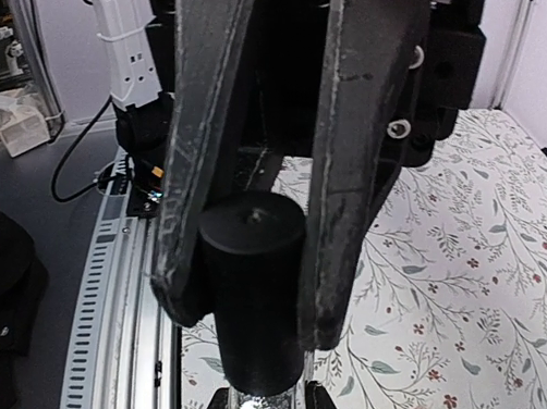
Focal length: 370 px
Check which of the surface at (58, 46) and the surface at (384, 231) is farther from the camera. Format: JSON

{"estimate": "surface at (58, 46)"}

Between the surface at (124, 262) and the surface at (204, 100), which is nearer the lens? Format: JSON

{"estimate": "surface at (204, 100)"}

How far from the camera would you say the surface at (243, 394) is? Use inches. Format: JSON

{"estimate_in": 2.5}

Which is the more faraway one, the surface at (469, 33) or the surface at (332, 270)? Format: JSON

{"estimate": "surface at (469, 33)"}

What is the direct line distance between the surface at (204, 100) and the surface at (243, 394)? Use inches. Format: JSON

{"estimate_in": 2.1}

